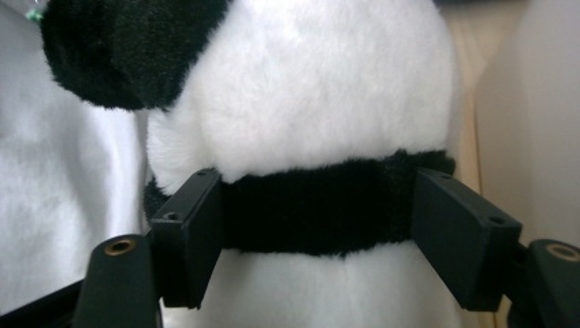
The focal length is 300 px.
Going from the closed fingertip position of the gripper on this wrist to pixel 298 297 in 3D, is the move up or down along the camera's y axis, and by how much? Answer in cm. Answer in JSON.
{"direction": "down", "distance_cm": 3.6}

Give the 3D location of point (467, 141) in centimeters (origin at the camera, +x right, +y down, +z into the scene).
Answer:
(11.2, -1.4, 18.7)

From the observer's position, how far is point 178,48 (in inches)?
3.84

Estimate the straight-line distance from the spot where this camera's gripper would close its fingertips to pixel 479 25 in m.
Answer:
0.18

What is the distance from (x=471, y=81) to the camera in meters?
0.20

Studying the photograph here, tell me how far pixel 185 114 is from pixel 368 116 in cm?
6.2

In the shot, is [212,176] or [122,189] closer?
[212,176]

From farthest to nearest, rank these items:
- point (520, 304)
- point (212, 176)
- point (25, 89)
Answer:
point (25, 89), point (212, 176), point (520, 304)

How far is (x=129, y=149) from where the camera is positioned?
0.30m

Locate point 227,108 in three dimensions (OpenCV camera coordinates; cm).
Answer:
(-2.0, -1.8, 9.5)

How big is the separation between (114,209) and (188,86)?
246mm

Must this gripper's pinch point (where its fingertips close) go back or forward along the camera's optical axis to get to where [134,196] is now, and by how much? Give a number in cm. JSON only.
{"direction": "forward", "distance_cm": 18.4}

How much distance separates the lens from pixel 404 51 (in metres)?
0.10

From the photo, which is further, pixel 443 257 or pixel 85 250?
pixel 85 250

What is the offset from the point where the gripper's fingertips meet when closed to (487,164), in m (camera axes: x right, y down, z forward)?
(0.111, -0.006, 0.066)

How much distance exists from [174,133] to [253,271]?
5.6 cm

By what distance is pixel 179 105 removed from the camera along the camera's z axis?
10.3 cm

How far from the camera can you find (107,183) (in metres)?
0.29

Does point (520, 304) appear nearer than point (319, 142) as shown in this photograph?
Yes

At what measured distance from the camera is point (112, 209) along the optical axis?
29.0 cm

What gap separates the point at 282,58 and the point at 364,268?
0.235 ft

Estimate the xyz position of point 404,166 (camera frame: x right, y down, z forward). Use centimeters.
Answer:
(3.6, 0.1, 9.5)

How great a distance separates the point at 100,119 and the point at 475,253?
0.34m

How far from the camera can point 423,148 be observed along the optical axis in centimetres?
9.6

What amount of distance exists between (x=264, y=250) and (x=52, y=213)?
261 mm

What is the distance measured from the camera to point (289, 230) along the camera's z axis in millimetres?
97

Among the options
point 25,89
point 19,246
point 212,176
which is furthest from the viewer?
point 25,89
